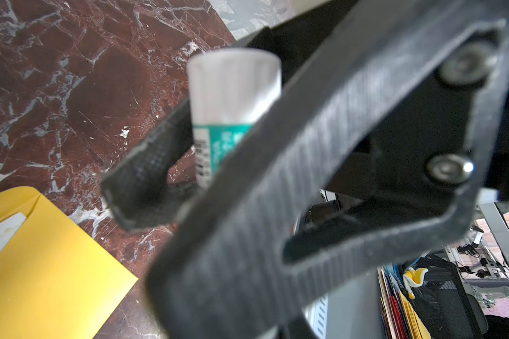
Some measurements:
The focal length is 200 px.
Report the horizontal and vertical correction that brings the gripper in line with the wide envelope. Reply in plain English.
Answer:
Approximately 0.150 m left and 0.061 m down.
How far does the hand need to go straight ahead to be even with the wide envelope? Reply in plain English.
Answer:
Around 0.033 m forward.
